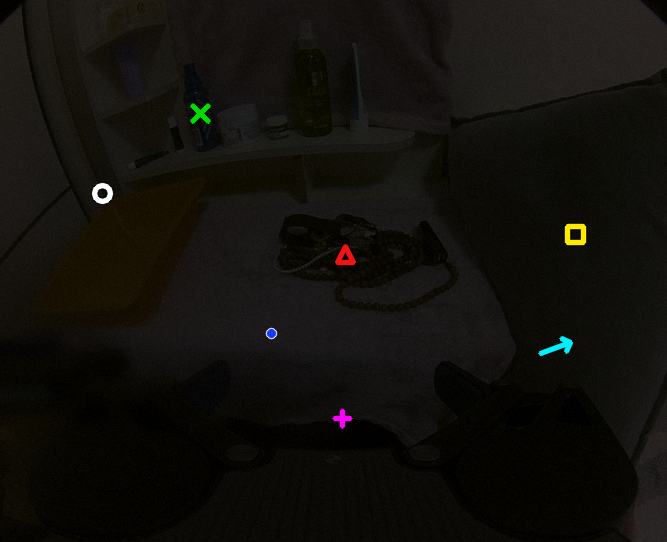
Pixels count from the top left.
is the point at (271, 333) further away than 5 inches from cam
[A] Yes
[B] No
A
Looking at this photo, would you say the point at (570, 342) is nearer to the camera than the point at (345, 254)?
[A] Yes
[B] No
A
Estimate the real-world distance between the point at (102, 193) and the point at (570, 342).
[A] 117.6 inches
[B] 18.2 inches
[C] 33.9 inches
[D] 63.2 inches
C
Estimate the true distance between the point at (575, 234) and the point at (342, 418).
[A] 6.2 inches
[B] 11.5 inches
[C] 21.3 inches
B
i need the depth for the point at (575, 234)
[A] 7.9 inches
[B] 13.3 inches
A
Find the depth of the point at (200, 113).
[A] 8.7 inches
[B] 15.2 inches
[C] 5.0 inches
B
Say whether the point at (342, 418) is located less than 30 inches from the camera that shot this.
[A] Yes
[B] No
A
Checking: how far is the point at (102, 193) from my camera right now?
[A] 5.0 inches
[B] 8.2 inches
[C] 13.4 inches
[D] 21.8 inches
D
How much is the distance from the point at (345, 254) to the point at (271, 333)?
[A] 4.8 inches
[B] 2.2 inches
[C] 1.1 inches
A
